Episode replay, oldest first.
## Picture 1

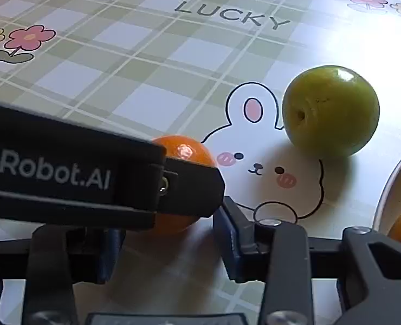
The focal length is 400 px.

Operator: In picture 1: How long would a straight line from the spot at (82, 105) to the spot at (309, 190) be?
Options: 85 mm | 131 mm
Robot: 131 mm
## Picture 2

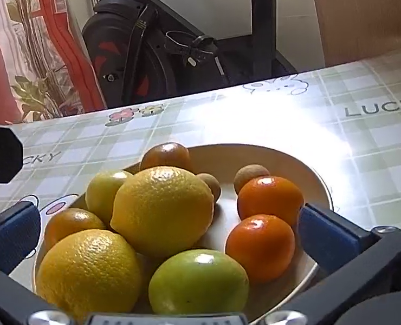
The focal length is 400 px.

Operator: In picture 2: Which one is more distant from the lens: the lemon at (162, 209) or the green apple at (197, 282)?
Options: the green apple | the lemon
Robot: the lemon
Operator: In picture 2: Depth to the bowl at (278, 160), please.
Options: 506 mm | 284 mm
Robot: 284 mm
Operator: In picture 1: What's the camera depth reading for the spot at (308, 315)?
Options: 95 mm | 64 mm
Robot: 64 mm
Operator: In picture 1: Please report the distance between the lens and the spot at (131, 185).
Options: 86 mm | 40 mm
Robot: 86 mm
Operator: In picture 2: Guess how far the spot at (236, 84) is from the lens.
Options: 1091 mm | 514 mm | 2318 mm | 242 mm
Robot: 1091 mm
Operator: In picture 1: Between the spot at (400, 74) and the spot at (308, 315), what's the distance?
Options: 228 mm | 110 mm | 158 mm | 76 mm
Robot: 228 mm
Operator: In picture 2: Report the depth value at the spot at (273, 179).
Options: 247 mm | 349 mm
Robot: 247 mm
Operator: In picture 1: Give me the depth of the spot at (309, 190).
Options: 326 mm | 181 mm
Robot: 181 mm
